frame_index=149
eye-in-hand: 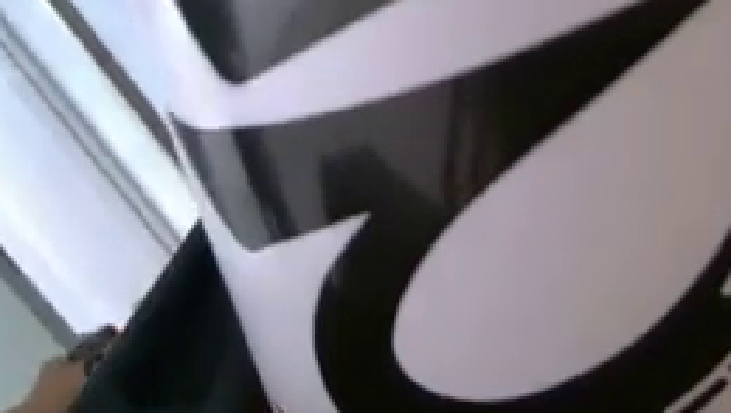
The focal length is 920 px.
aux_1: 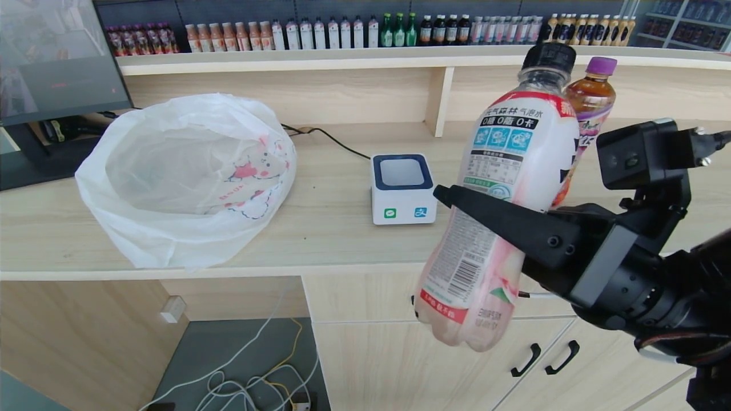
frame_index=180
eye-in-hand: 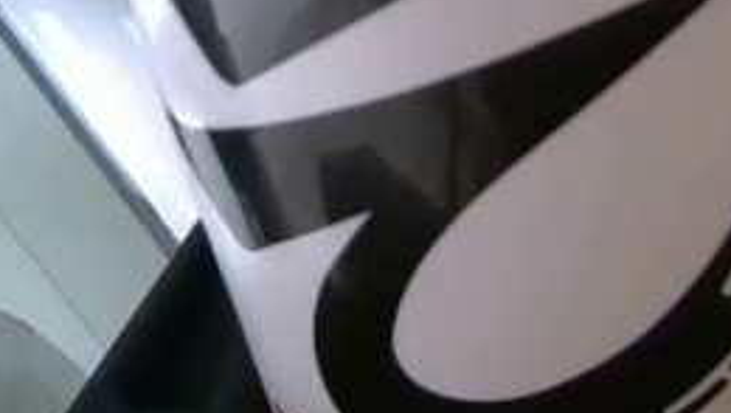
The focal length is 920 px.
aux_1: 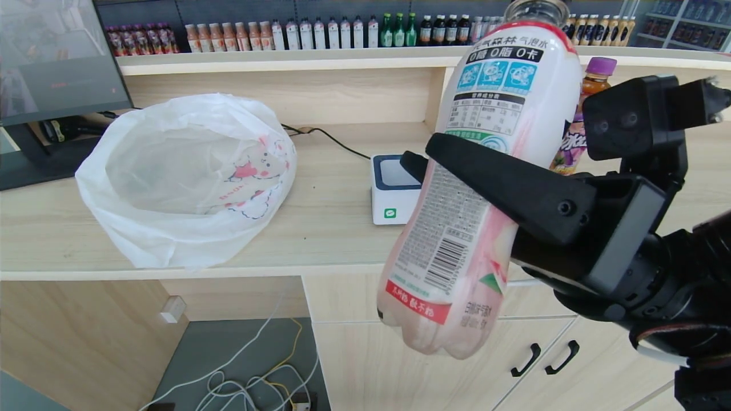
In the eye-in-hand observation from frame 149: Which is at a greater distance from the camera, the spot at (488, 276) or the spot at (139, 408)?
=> The spot at (139, 408)
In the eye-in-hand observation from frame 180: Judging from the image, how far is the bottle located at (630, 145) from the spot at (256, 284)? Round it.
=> 3 cm
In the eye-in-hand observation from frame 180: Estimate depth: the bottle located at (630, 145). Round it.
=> 6 cm
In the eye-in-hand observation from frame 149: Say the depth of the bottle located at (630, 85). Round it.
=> 5 cm
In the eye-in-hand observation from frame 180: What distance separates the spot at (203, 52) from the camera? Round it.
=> 7 cm
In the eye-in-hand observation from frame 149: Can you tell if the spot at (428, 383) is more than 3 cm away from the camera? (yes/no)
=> Yes
